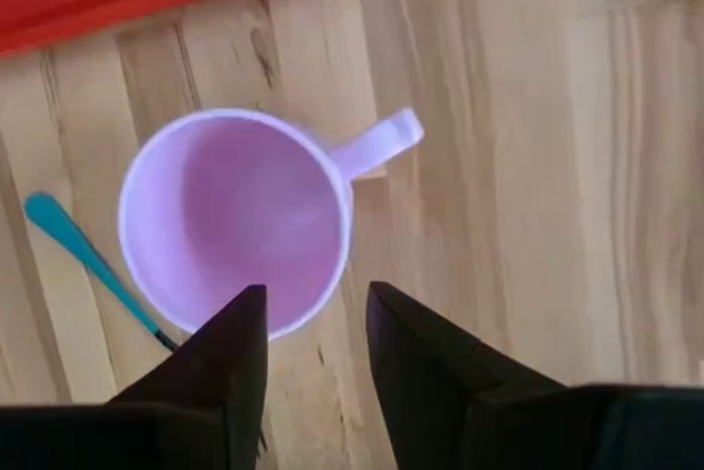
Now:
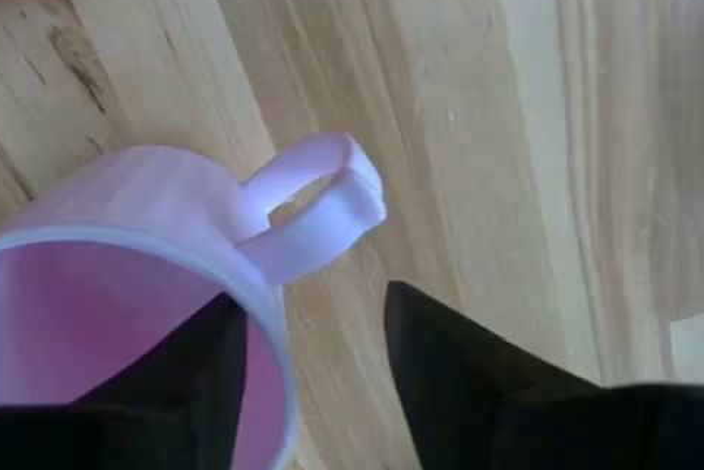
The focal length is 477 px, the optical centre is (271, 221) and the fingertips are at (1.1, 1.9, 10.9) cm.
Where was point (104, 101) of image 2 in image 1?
[273, 81]
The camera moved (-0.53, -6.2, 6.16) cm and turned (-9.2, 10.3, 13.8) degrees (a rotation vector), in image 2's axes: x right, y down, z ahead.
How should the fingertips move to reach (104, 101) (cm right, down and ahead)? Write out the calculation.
Match in image 1: (273, 81)
Lens distortion: small
Corrected for the turn = (273, 81) rotated by (9.2, -10.3, -13.8) degrees = (138, 4)
Shift in y = 4 − 101 = -97 px
Pixels from centre = 4 − 221 = -217 px
Depth = (focal length × move down − pixels from centre × move ahead) ÷ shift = (477 × (-6.2) − (-217) × 6.16) ÷ (-97) = (-2957.4 − (-1336.72)) ÷ (-97) = -1620.68 ÷ (-97) = 16.7 cm
Right of the camera = (x − centre x) × depth ÷ focal length = (104 − 271) × 16.7 ÷ 477 = -5.8 cm
Down from the camera = (y − centre y) × depth ÷ focal length = (101 − 221) × 16.7 ÷ 477 = -4.2 cm
From the fingertips = (right, down, depth) − fingertips = (-5.8, -4.2, 16.7) − (1.1, 1.9, 10.9) = (-6.9, -6.1, 5.8) cm
Would the fingertips close on that exact spot? no
